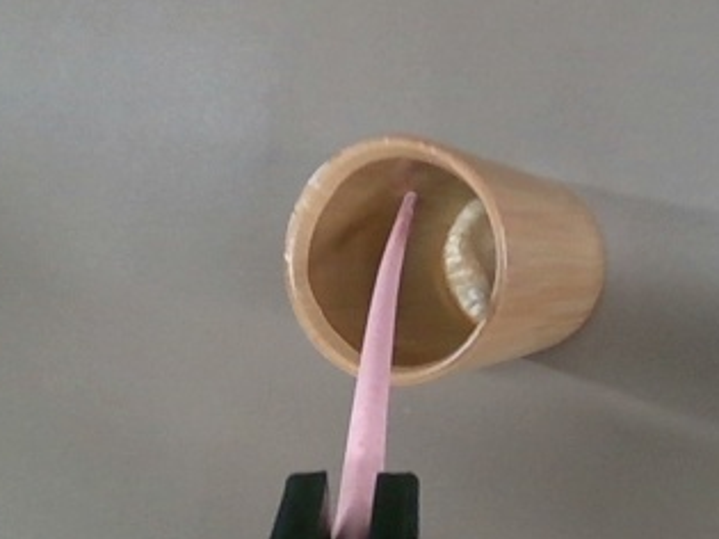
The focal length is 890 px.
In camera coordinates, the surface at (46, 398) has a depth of 21.4 in.
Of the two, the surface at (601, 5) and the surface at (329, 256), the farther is the surface at (601, 5).
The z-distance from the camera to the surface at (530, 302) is 11.8 in.
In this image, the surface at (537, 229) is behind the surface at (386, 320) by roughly 3.2 in.
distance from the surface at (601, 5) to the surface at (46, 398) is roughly 15.2 in
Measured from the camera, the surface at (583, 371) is 15.1 in away.
